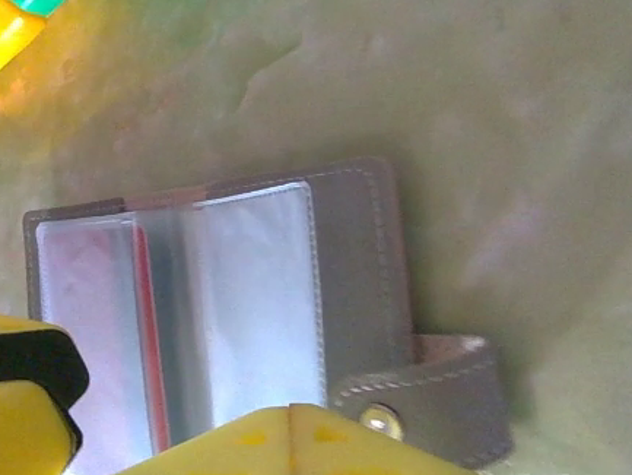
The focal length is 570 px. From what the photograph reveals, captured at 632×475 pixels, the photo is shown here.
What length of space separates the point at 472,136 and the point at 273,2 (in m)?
0.066

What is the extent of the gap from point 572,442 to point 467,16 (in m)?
0.089

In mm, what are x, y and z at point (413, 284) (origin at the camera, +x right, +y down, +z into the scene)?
(22, 11, 132)

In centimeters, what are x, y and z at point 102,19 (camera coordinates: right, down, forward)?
(-7.4, -7.5, 18.9)

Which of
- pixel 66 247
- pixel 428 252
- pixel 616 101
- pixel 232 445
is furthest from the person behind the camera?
pixel 66 247

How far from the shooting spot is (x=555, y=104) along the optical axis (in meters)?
0.112

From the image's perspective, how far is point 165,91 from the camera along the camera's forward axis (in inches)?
6.84

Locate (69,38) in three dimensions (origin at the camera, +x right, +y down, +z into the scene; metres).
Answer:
(-0.091, -0.073, 0.200)

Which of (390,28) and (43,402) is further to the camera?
(390,28)

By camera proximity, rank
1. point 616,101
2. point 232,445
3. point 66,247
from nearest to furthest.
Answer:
1. point 232,445
2. point 616,101
3. point 66,247

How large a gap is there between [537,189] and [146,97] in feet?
0.402

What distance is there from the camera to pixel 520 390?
0.397 ft

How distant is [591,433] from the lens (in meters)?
0.114

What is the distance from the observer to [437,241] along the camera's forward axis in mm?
128

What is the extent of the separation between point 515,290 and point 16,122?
204 millimetres

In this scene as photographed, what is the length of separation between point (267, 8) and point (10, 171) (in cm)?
14.6

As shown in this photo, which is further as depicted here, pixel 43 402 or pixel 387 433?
pixel 387 433

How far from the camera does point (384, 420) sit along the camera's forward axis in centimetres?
11.4

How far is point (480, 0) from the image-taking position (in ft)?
0.388

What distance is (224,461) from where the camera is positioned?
0.073 metres

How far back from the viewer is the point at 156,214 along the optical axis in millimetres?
165

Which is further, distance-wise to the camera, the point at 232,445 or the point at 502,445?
the point at 502,445

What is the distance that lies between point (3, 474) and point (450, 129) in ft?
0.341
